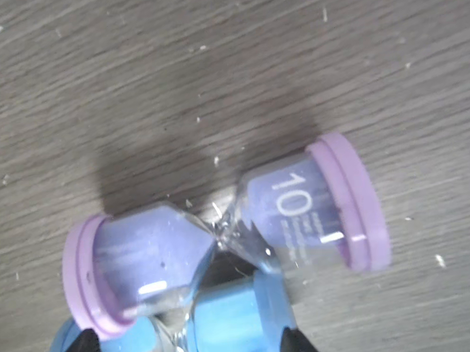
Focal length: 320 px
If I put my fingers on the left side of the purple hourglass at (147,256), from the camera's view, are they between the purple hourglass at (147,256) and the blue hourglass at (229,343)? no
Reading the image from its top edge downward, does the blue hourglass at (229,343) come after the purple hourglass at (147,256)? yes
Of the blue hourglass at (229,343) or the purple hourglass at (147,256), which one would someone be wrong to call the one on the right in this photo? the purple hourglass
